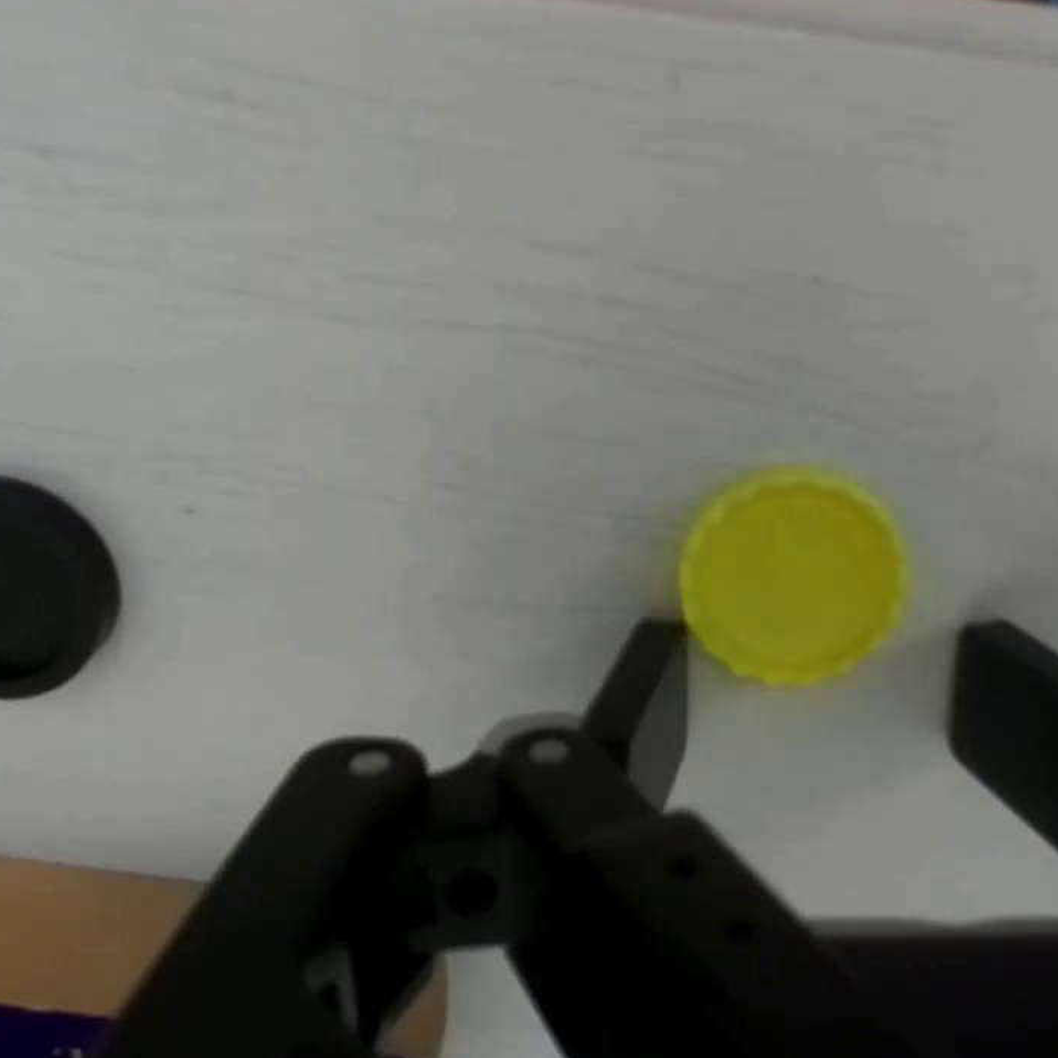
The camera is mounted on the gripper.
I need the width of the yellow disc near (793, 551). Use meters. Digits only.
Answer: 0.031
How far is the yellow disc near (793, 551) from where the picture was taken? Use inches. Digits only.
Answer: 6.2
